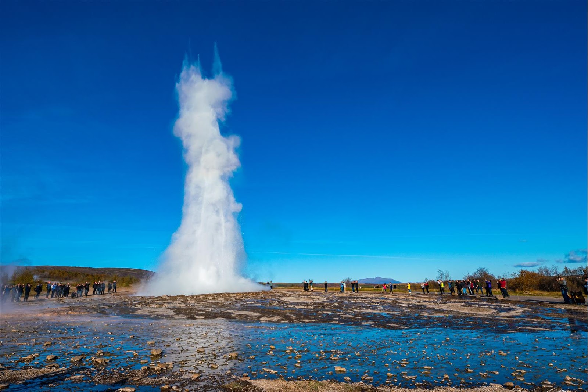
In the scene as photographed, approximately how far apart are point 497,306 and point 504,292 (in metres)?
10.9

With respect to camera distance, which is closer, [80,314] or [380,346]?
[380,346]

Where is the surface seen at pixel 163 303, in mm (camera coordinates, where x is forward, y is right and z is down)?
(32438, -13356, 11001)

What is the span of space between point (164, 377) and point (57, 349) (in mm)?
6806

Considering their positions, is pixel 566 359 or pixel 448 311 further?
pixel 448 311

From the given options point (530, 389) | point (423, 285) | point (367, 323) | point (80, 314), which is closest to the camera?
point (530, 389)

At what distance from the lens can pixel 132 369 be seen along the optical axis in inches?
394

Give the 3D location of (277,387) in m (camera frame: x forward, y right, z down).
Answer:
(8.65, -0.46, 5.22)

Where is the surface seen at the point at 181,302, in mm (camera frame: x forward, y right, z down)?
(32969, -11737, 11105)

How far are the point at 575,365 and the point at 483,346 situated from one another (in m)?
3.30

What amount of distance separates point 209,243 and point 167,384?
4423cm

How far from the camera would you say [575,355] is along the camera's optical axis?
12594mm

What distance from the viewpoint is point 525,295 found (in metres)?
42.2

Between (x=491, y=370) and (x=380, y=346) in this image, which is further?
(x=380, y=346)

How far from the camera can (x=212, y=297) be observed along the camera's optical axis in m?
37.4

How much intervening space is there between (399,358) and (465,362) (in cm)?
228

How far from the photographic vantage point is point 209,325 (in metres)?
19.4

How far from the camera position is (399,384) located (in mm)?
9078

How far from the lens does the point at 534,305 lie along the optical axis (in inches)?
1186

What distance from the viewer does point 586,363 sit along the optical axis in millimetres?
11539

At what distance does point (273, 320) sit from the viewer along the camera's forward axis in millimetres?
22016

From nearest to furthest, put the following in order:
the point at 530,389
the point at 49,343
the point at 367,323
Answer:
1. the point at 530,389
2. the point at 49,343
3. the point at 367,323

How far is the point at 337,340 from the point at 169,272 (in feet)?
137
